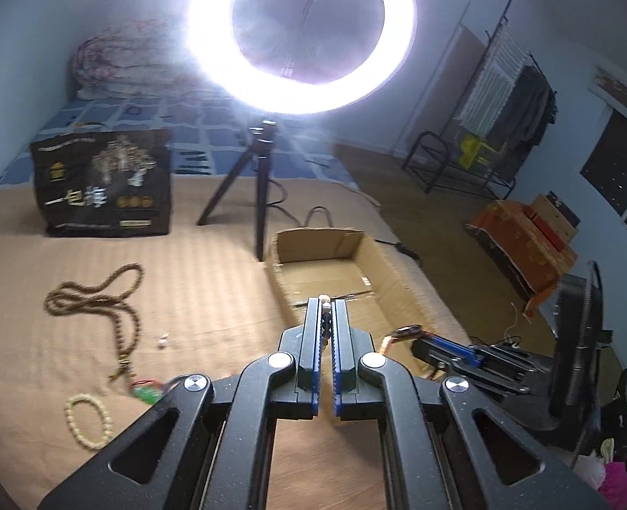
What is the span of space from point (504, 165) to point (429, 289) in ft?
7.37

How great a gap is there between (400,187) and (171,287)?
5.327 feet

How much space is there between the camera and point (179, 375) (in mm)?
248

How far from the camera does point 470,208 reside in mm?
1928

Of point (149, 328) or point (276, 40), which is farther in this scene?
point (149, 328)

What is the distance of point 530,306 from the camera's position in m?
1.14

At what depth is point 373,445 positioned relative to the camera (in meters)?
0.26

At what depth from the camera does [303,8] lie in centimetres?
20.8

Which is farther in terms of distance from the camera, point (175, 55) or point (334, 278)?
point (175, 55)

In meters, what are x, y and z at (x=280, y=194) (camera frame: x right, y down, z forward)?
(-0.069, -0.126, 0.547)

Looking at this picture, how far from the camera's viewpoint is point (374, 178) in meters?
1.64

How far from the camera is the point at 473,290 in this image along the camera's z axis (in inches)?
44.32

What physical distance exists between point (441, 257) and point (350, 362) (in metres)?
1.31

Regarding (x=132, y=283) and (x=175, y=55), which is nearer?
(x=132, y=283)

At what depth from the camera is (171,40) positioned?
0.62 metres

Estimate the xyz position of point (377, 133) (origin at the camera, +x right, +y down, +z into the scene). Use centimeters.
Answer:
(49.0, -94.2, 190.4)

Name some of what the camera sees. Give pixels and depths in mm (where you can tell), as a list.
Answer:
- pale bead bracelet [87, 420]
- box [349, 277]: 434 mm
- brown bead necklace [104, 299]
- green pendant [146, 393]: 217 mm

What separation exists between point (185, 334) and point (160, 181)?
0.683ft
